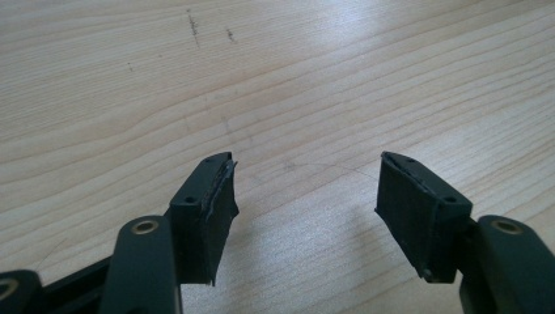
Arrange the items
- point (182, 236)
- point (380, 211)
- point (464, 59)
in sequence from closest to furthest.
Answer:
point (182, 236)
point (380, 211)
point (464, 59)

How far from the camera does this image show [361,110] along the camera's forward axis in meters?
0.15

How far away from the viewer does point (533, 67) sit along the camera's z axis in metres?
0.16

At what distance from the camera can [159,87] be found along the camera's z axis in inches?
6.39

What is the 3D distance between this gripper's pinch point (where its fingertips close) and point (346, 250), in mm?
35

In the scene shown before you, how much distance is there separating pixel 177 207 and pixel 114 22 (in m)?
0.18

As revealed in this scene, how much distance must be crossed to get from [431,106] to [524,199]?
5.8 cm

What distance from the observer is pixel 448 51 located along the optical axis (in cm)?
16.6

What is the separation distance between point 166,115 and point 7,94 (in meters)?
0.10

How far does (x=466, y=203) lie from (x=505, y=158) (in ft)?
0.29

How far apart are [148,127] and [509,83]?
0.641ft

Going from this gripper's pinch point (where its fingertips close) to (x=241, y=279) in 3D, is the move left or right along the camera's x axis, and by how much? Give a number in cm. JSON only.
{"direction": "left", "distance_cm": 2.4}

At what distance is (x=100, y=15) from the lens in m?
0.20

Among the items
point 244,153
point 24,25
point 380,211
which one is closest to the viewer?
point 380,211

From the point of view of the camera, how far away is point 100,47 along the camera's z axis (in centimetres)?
18.1

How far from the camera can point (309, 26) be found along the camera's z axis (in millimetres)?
183

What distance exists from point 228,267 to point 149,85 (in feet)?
0.37

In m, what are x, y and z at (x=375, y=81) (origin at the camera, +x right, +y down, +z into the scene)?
(0.054, -0.042, 0.157)

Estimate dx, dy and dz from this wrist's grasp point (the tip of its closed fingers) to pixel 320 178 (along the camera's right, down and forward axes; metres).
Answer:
(0.010, 0.002, 0.016)

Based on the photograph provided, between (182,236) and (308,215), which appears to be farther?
(308,215)

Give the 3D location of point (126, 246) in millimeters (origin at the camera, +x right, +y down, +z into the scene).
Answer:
(-32, 19, 60)

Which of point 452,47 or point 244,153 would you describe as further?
point 452,47

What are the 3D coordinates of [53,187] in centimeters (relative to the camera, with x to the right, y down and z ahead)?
(-10.7, 1.5, 13.4)

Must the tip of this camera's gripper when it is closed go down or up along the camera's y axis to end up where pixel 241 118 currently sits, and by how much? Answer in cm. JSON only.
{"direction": "up", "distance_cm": 2.8}

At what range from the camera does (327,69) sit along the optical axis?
0.16 meters

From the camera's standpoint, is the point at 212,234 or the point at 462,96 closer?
the point at 212,234

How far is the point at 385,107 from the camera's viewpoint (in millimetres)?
148
